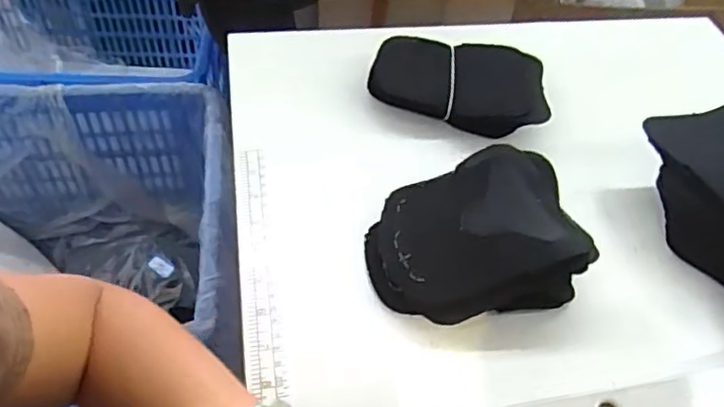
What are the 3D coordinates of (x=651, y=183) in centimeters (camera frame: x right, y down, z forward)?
(24.6, -1.7, 51.3)

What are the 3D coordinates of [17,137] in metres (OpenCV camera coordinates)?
(-0.461, -0.089, 0.806)

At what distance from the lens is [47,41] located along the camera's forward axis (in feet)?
3.740

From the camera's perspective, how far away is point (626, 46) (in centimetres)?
62.5

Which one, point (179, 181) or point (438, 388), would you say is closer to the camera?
point (438, 388)

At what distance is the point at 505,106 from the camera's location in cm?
51.0

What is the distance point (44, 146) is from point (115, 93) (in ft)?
0.442

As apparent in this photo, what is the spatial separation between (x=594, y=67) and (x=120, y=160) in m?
0.643

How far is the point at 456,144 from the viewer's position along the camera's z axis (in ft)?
1.716

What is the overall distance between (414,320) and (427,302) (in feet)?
0.068

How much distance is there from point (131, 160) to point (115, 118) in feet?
0.264

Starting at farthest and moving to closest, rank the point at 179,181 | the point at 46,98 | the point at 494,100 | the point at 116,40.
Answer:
the point at 116,40
the point at 179,181
the point at 46,98
the point at 494,100

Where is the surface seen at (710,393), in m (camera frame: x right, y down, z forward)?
(0.217, 0.118, 0.376)

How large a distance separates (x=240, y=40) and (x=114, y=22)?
672 millimetres

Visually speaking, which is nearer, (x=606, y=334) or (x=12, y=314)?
(x=12, y=314)

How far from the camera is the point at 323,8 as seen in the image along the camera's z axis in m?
0.762

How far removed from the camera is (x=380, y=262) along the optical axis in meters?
0.430

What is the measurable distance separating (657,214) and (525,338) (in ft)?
0.575

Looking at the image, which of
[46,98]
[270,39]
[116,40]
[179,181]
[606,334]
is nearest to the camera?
[606,334]

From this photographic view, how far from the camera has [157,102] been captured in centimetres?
79.5

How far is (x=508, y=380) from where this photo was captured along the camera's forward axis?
38.9 centimetres

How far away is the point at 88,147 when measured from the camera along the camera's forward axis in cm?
84.2

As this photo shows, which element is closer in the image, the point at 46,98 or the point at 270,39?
the point at 270,39
